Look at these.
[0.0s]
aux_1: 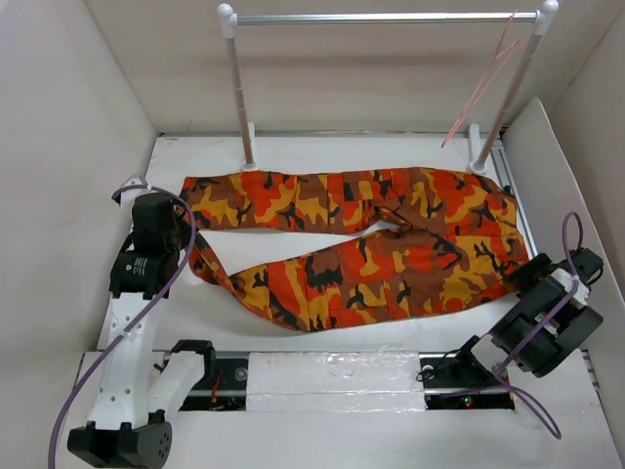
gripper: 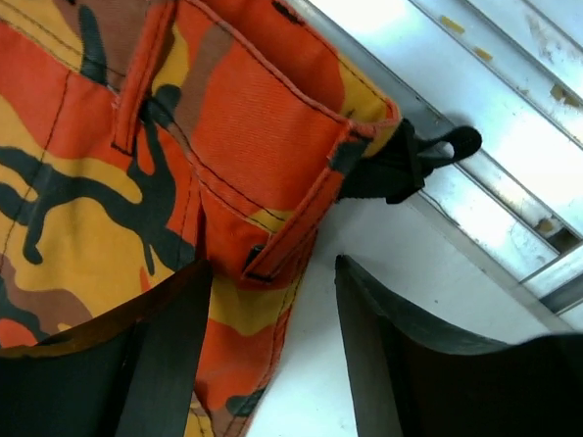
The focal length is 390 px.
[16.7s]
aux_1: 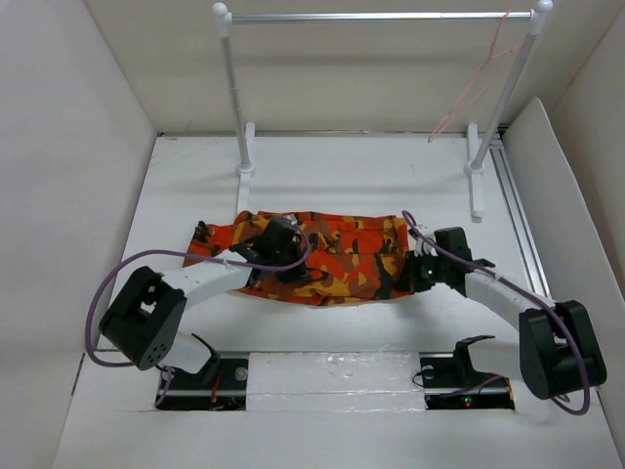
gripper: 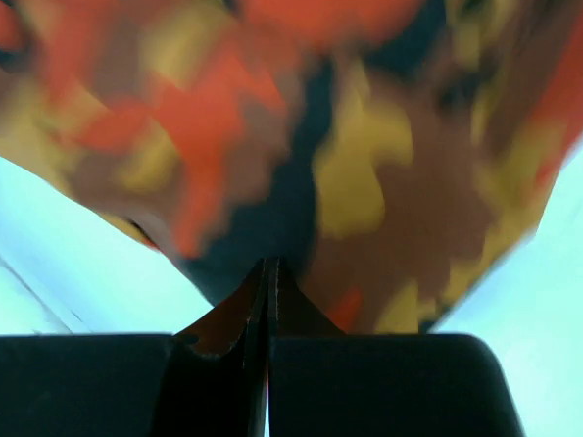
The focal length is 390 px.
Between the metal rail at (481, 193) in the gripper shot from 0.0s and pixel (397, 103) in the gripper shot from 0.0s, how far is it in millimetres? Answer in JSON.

{"value_mm": 44}

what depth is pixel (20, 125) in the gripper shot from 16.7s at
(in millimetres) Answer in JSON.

{"value_mm": 194}

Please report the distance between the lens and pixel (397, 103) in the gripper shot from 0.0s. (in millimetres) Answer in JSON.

{"value_mm": 134}

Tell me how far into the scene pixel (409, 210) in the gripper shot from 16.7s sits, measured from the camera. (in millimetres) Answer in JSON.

{"value_mm": 152}

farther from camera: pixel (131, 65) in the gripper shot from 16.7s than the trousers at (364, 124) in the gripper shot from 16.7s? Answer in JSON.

{"value": true}

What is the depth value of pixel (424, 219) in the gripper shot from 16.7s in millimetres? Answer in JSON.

{"value_mm": 148}

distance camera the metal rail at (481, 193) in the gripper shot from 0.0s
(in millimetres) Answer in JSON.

{"value_mm": 138}

